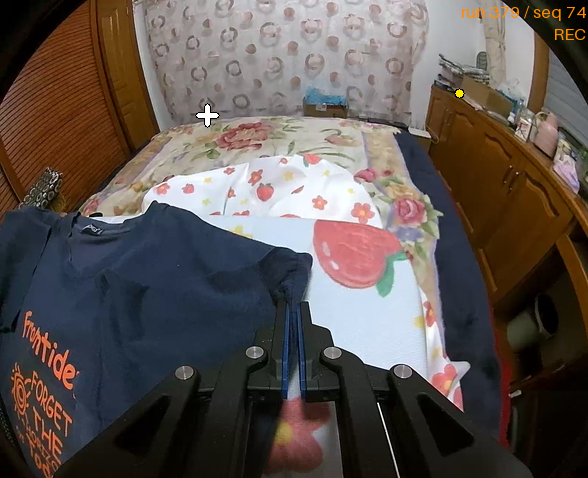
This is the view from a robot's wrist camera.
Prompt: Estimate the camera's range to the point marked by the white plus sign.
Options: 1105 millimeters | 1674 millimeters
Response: 1674 millimeters

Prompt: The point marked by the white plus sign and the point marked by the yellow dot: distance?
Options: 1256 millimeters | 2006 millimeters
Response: 2006 millimeters

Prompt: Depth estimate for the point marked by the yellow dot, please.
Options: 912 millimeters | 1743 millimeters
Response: 912 millimeters

